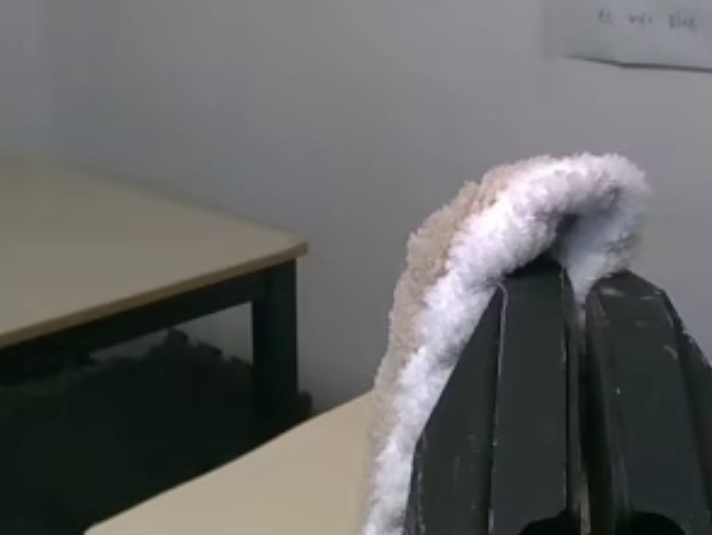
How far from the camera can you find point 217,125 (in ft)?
6.124

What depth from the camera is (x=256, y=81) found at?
1.760 metres

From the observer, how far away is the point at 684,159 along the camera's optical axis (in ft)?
4.034

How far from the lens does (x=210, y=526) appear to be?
724 mm

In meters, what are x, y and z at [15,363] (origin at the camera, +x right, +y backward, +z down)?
(-0.370, -1.117, 0.103)

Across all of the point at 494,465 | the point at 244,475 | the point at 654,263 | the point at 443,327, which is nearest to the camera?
the point at 494,465

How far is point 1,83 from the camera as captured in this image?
2263mm

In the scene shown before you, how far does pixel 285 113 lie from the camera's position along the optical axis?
5.684ft

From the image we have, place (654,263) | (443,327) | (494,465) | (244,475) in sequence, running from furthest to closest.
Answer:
1. (654,263)
2. (244,475)
3. (443,327)
4. (494,465)

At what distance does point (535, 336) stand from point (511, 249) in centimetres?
1.7

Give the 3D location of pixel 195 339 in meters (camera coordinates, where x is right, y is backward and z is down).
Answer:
(-0.344, -2.182, 0.153)

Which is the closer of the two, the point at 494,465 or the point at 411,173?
the point at 494,465

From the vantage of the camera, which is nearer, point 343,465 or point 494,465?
point 494,465

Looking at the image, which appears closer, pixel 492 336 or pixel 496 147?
pixel 492 336

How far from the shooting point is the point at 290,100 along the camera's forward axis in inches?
67.68

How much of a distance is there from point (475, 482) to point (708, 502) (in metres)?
0.020

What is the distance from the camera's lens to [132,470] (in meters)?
1.636

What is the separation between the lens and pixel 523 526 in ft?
0.267

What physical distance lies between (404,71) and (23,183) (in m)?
0.709

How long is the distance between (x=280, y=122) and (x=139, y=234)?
0.417m

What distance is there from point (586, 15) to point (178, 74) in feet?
2.994

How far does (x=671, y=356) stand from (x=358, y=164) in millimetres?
1561

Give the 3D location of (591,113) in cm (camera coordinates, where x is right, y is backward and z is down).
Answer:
(33.1, -131.2, -21.6)
